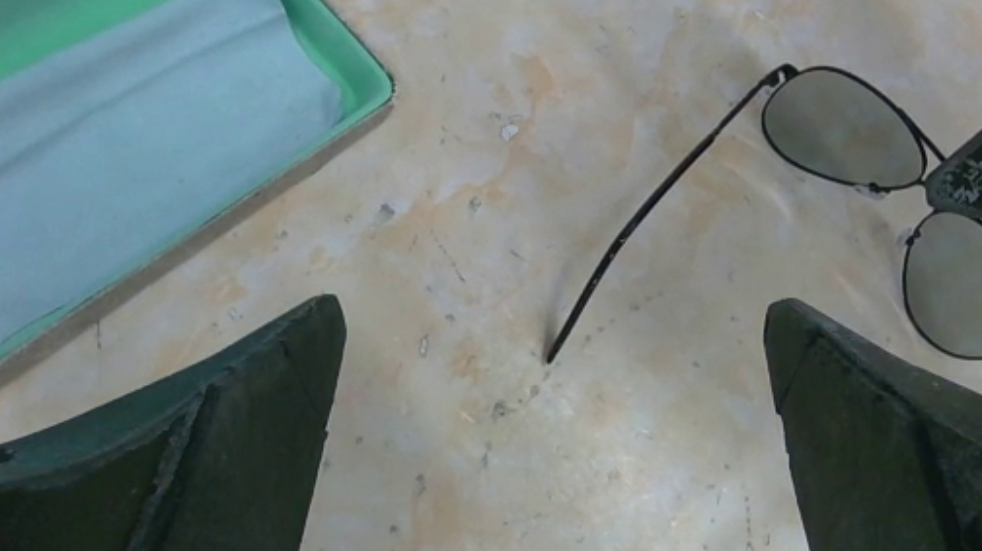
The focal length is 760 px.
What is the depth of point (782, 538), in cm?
26.7
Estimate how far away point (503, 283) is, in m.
0.26
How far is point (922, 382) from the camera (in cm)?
9.9
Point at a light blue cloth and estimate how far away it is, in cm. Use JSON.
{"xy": [57, 180], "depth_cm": 22.0}
